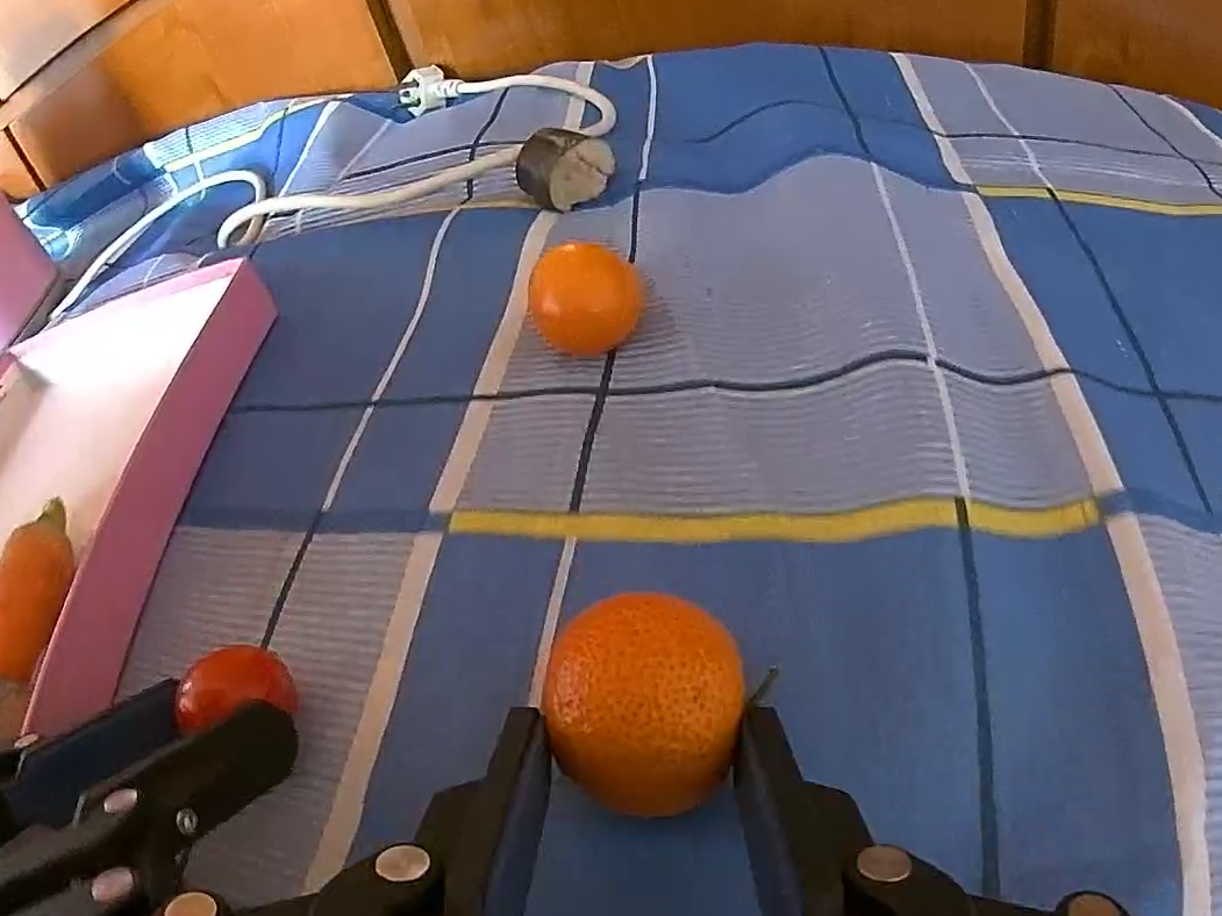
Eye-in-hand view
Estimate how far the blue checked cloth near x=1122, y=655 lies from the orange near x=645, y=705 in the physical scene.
10.3 centimeters
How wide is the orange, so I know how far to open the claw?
3.2 centimeters
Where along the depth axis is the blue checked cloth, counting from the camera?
12.5 centimeters
